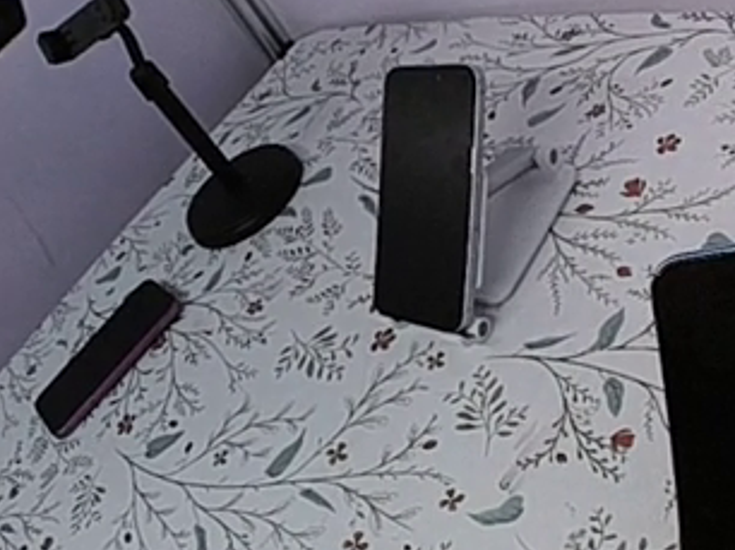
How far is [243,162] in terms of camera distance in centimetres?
71.4

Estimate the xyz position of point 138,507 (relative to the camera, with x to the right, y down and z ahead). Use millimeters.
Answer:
(-145, 151, 498)

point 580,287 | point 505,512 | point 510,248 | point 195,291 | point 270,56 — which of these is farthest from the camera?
point 270,56

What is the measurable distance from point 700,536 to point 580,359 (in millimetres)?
154

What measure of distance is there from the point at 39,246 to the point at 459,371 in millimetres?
532

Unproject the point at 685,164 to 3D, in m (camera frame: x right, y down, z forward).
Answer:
(0.190, -0.064, 0.460)

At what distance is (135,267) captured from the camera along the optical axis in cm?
72.2

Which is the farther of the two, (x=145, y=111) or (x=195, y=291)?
(x=145, y=111)

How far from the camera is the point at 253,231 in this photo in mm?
654

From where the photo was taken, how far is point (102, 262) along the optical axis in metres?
0.763

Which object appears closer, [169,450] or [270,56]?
[169,450]

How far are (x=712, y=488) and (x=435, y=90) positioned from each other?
0.861 feet

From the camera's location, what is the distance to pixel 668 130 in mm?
486

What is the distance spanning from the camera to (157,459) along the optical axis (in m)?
0.523

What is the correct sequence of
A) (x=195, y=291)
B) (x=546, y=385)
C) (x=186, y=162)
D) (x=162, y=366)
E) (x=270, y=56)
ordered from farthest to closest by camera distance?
(x=270, y=56), (x=186, y=162), (x=195, y=291), (x=162, y=366), (x=546, y=385)

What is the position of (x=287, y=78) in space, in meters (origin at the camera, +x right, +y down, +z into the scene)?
(-0.082, -0.204, 0.831)

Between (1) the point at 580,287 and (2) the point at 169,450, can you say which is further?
(2) the point at 169,450

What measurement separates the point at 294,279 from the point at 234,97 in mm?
418

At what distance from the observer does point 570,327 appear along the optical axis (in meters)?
0.428

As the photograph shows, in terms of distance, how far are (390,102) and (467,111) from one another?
0.057 metres

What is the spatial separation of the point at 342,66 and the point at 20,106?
32.7cm

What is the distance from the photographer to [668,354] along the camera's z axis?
10.34 inches

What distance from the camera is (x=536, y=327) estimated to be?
0.440m
